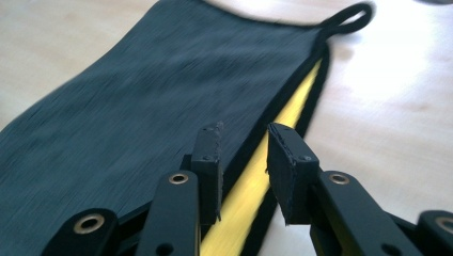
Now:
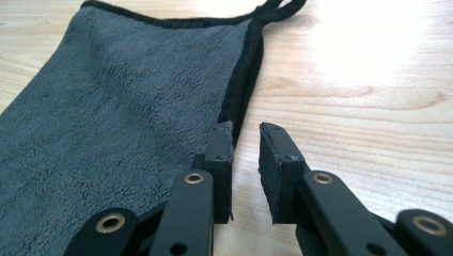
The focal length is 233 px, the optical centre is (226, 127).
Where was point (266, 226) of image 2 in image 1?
hidden
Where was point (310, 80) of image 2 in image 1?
[369, 91]
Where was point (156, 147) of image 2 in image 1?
[231, 121]
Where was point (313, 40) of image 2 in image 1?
[373, 58]
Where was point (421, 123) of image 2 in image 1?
out of view
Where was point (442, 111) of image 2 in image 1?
out of view
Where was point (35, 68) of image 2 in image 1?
[113, 36]
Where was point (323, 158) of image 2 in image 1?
[378, 153]
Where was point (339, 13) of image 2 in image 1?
[397, 40]
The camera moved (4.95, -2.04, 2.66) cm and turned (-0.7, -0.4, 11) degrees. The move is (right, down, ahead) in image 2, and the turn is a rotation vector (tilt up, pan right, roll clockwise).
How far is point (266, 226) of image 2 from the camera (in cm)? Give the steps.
Same point in image 1: hidden, so can't triangulate
Estimated depth: about 11.0 cm
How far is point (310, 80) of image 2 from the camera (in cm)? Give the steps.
Same point in image 1: (369, 91)
Lens distortion: small
Without the rotation = (369, 91) rotated by (0.7, 0.4, -11) degrees = (362, 61)
Disparity in x = 362 - 310 = 52 px
Pixels from centre = 362 - 226 = 136 px
Depth = (focal length * move right - pixels from centre * move ahead) / disparity = (233 * 4.95 - 136 * 2.66) / 52 = (1153.35 - 361.76) / 52 = 791.59 / 52 = 15.2 cm
